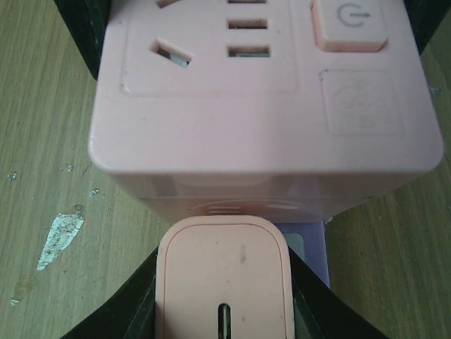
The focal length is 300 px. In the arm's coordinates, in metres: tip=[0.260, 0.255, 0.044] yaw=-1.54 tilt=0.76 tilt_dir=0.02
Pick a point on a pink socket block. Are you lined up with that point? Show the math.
Pink socket block: pixel (244, 102)
Going straight down, the gripper lands at: (223, 259)
Error right in the picture ~ 0.004 m
Error up in the picture ~ 0.027 m
Picture right, in the arm's axes = (cos(yaw), sin(yaw)) = (cos(-1.54), sin(-1.54)) = (0.031, -1.000)
Picture up, in the arm's axes = (-sin(yaw), cos(yaw)) = (1.000, 0.031)
Move = error right * picture right + error up * picture up = 0.004 * (0.031, -1.000) + 0.027 * (1.000, 0.031) = (0.027, -0.003) m
New position = tip + move = (0.260, 0.255) + (0.027, -0.003) = (0.287, 0.252) m
Distance to move = sqrt(0.027**2 + (-0.003)**2) = 0.027 m
Lined up (within 0.02 m)? 0.027 >= 0.02, so no
